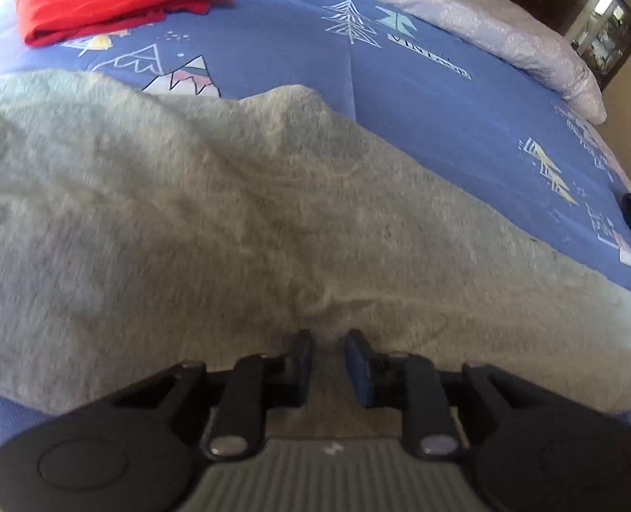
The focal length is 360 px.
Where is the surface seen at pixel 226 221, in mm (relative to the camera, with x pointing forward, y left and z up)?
(160, 40, 16)

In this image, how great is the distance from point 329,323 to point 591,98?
116.1cm

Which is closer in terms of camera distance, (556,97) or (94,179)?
(94,179)

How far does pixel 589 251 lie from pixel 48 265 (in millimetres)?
482

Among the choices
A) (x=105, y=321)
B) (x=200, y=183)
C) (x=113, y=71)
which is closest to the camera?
(x=105, y=321)

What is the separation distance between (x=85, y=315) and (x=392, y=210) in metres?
0.172

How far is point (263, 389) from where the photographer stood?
0.086 meters

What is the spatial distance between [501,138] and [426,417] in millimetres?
453

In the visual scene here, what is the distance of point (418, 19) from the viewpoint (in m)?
0.660

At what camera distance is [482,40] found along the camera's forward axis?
2.268 ft

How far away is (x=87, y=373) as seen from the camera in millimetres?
97

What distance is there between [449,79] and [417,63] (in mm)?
58

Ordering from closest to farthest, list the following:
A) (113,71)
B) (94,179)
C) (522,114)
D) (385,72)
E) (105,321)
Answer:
(105,321) < (94,179) < (113,71) < (385,72) < (522,114)

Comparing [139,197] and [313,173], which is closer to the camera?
[139,197]

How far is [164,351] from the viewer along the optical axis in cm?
11.8

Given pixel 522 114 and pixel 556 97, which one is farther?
pixel 556 97

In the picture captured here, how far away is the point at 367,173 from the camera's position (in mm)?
225

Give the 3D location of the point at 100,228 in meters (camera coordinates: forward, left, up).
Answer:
(0.120, 0.083, 0.011)

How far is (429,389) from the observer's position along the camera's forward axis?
0.081 meters

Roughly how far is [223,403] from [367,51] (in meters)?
0.472

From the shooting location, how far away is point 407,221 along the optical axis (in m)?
0.209

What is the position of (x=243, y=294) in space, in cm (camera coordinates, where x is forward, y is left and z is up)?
(14.6, 3.0, -1.6)

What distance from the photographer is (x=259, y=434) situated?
0.064m
